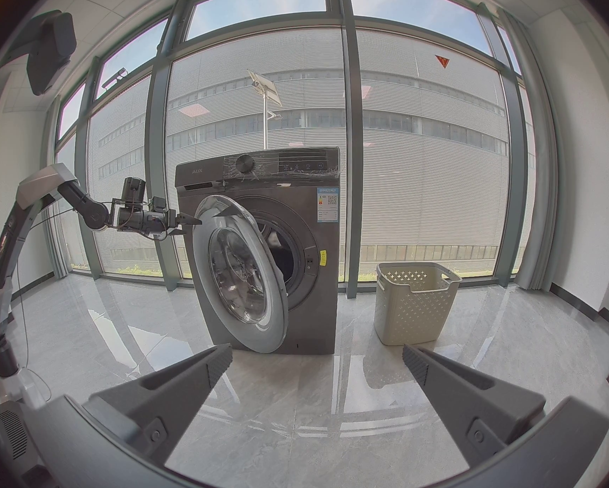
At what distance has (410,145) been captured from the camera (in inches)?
39.75

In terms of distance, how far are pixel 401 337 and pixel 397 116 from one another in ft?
4.246

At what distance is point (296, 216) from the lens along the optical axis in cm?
58.1

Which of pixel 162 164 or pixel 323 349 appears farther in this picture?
pixel 162 164

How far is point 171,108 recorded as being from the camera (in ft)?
3.532

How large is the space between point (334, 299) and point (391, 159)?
3.147ft

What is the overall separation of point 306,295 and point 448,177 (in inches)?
49.76

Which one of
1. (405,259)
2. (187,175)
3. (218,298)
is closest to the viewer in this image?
(187,175)

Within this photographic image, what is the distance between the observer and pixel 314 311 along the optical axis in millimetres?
667

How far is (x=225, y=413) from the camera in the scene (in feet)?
1.511

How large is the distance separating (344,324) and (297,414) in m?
0.548

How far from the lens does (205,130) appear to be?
111.4cm

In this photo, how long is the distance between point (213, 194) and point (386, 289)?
75.9 centimetres

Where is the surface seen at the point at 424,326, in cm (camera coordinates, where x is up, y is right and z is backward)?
(-37.6, 55.1, -69.7)

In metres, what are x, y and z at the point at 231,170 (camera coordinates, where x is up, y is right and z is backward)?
(0.235, -0.233, -0.550)

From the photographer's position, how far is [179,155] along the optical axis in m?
1.174

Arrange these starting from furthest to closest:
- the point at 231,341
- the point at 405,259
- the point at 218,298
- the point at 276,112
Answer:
the point at 405,259
the point at 276,112
the point at 231,341
the point at 218,298

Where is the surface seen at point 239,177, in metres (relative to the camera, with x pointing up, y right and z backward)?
(0.210, -0.208, -0.552)

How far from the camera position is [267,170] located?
0.542 metres

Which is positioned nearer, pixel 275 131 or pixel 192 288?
pixel 275 131

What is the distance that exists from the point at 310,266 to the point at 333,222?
0.173 metres

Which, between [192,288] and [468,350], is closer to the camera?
[468,350]

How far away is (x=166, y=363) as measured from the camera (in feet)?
2.096
